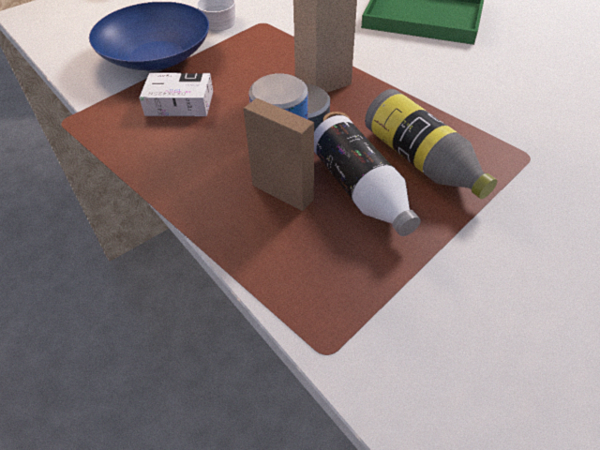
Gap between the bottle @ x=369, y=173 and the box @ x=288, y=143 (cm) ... 3.2 cm
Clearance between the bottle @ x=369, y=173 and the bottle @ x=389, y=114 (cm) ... 2.8 cm
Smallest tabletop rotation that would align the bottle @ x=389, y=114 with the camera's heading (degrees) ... 34°
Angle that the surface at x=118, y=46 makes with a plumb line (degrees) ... 56°
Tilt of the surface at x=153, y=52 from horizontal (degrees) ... 0°
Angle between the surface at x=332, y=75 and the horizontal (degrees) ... 90°
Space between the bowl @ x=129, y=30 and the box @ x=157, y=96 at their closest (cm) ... 1.3 cm
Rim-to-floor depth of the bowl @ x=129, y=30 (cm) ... 4.8 cm
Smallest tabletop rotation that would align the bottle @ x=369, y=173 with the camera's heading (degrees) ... 26°
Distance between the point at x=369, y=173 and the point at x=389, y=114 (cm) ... 12.4 cm
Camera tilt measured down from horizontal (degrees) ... 49°
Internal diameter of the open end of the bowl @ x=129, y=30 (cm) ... 19.6 cm
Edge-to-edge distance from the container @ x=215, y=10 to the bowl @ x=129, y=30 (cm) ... 1.9 cm
